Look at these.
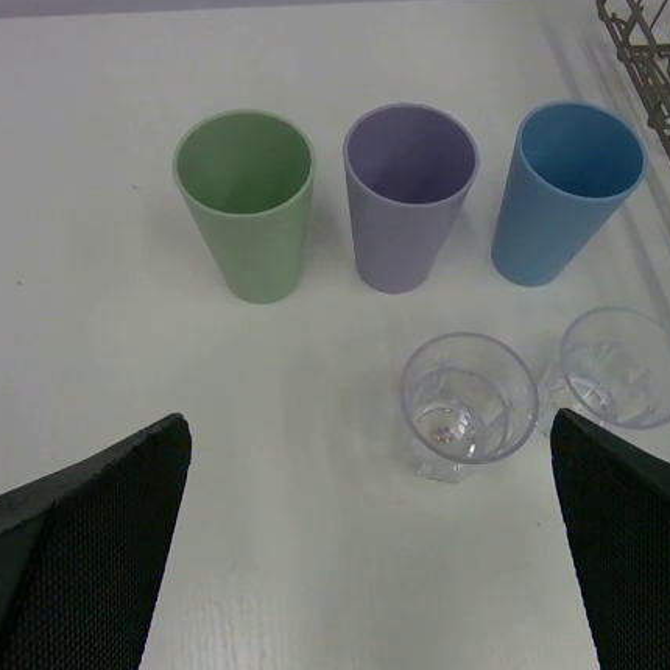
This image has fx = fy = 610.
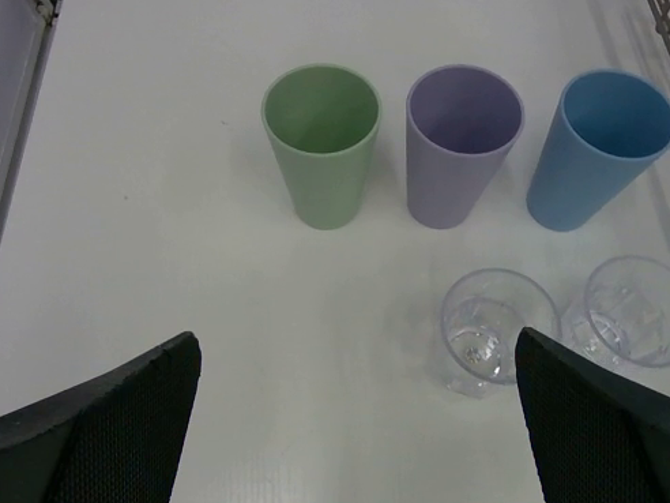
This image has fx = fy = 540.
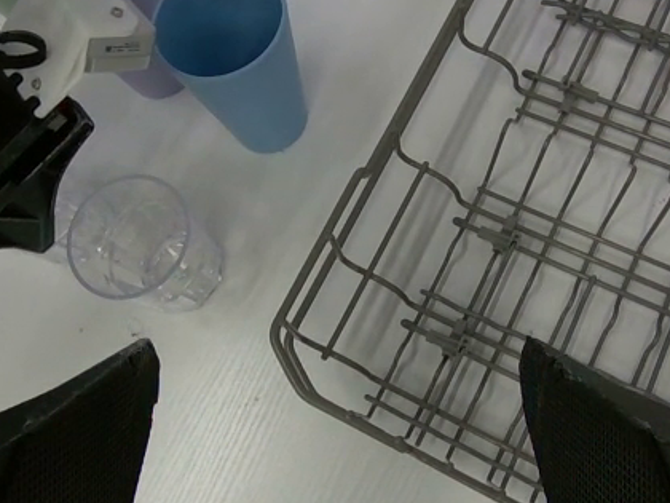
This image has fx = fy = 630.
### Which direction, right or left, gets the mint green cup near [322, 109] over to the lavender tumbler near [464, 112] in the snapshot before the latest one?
right

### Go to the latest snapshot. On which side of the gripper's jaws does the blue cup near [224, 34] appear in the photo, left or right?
left

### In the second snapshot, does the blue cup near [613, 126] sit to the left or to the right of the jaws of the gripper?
right

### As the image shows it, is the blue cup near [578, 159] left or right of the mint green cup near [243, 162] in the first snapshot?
right

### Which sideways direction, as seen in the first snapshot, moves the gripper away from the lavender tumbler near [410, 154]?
left

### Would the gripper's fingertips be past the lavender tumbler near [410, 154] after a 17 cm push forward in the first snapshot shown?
No.

